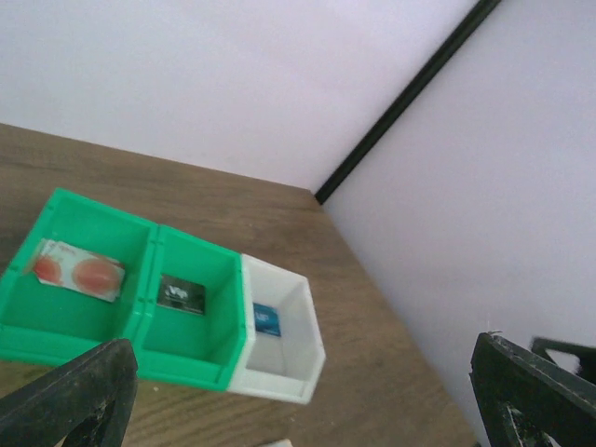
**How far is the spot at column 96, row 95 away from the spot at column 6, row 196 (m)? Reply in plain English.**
Measured in 3D, the distance from the spot at column 96, row 95 to the spot at column 6, row 196 is 0.217 m.

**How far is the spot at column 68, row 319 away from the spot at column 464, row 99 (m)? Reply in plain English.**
Measured in 3D, the distance from the spot at column 68, row 319 to the spot at column 464, row 99 is 0.862 m.

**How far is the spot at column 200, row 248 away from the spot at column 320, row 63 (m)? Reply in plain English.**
Measured in 3D, the distance from the spot at column 200, row 248 to the spot at column 320, row 63 is 0.469 m.

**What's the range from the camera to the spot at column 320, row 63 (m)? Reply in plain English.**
In camera coordinates, the spot at column 320, row 63 has a depth of 0.738 m.

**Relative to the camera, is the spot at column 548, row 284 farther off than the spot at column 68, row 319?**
Yes

